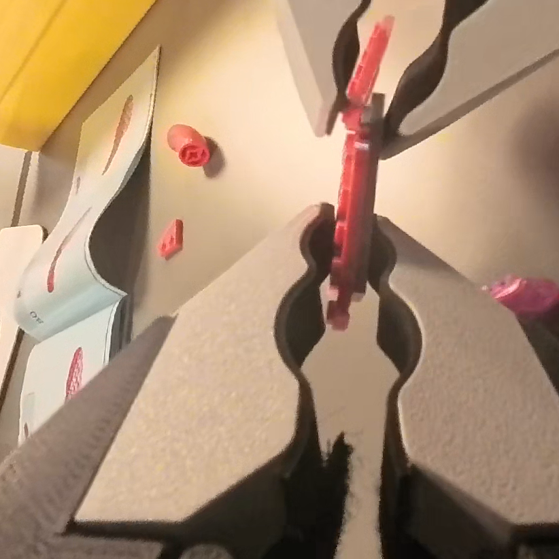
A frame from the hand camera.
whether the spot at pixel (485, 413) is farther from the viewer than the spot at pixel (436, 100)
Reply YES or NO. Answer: NO
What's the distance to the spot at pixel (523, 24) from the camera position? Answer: Roughly 3.5 inches
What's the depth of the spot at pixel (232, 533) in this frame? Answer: Roughly 2.7 inches
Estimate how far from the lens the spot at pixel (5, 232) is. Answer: Roughly 22.2 inches
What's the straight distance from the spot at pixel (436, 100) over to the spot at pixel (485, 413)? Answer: Roughly 2.5 inches
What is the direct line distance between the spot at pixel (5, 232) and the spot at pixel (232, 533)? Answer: Roughly 22.0 inches
